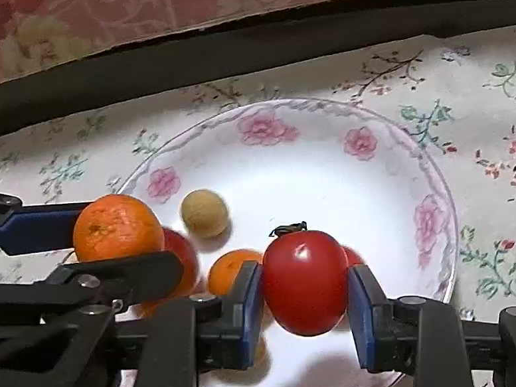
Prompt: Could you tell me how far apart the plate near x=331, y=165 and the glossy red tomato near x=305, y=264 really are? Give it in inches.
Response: 5.1 in.

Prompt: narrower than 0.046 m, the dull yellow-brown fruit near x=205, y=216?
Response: Yes.

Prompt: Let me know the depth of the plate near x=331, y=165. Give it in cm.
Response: 26.0 cm.

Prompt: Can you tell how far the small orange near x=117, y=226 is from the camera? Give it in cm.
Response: 16.8 cm.

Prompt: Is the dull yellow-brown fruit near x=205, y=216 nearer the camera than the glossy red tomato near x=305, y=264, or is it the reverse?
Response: The glossy red tomato.

